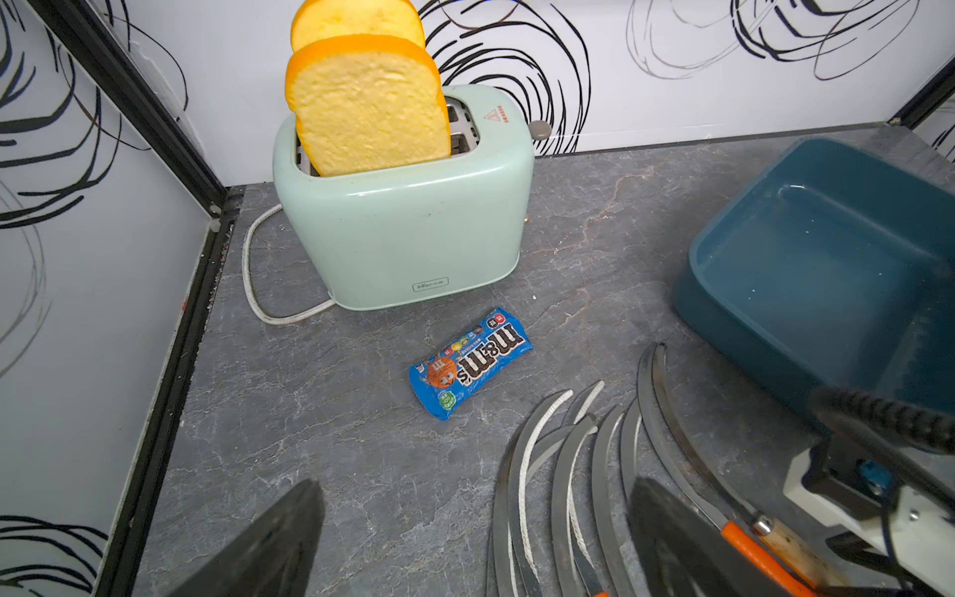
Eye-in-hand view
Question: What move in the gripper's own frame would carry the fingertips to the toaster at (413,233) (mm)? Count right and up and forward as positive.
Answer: [-53, +6, +222]

